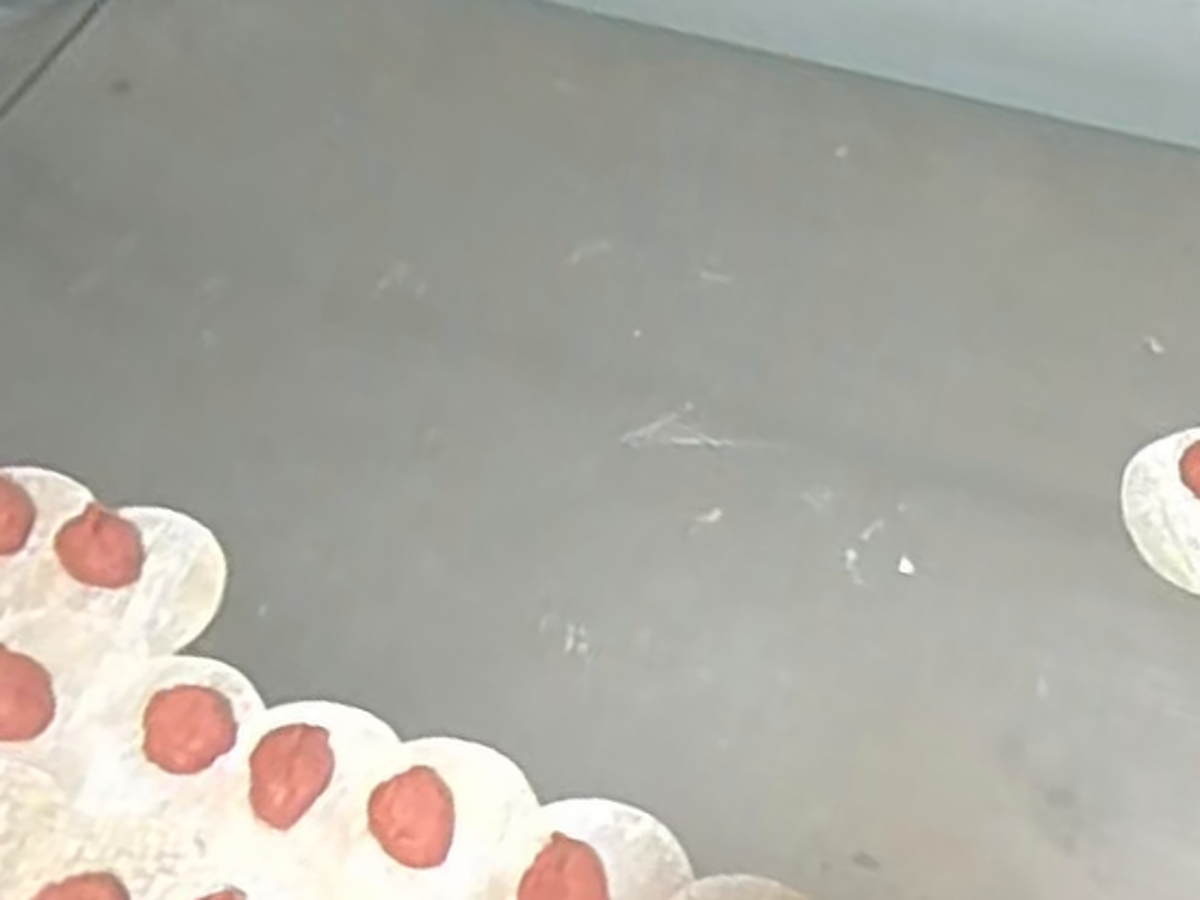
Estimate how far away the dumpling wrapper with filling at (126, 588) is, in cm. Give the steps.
Edges: (36, 576), (228, 576)
Physical size ≈ 8.5 cm
Apparent size = 228 − 36 = 192 px
Focal length ≈ 1390 px
Distance from the camera = focal length × physical size / apparent size = 1390 × 8.5 / 192 = 61.5 cm
